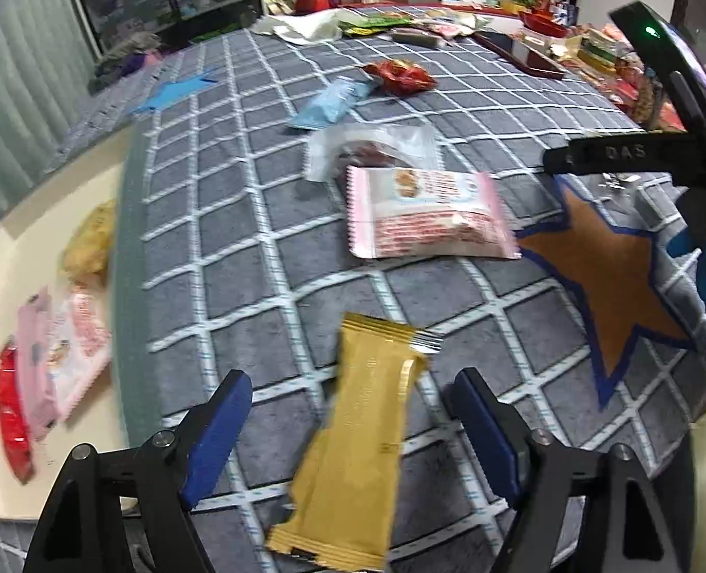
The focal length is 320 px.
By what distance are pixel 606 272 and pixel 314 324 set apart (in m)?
0.15

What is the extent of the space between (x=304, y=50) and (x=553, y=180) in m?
0.31

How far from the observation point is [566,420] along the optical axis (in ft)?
0.32

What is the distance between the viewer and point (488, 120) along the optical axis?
0.20 metres

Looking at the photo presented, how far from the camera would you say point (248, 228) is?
0.499 feet

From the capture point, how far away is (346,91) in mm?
214

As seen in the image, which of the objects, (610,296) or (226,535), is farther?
(610,296)

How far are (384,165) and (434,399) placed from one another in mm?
116

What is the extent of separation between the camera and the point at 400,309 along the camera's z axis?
0.13 m

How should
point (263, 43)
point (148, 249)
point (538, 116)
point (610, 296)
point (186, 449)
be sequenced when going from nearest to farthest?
point (186, 449) < point (610, 296) < point (148, 249) < point (538, 116) < point (263, 43)

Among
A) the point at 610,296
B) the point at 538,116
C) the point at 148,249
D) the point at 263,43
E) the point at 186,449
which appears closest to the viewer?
the point at 186,449

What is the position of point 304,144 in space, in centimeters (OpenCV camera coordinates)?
(-3.1, -9.0, 18.5)

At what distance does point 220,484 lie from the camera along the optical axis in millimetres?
94

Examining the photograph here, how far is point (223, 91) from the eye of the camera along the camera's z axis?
0.814ft

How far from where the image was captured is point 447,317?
123 millimetres

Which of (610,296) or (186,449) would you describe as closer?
(186,449)

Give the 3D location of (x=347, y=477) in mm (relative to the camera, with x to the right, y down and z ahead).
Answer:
(-2, 63, 91)

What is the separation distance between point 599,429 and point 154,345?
199 mm

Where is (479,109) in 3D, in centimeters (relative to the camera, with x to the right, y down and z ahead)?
(9.8, -13.9, 20.6)

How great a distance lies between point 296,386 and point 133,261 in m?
0.11

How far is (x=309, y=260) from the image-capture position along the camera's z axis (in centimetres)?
14.0

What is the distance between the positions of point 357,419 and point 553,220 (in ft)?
0.47

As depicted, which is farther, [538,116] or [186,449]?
[538,116]
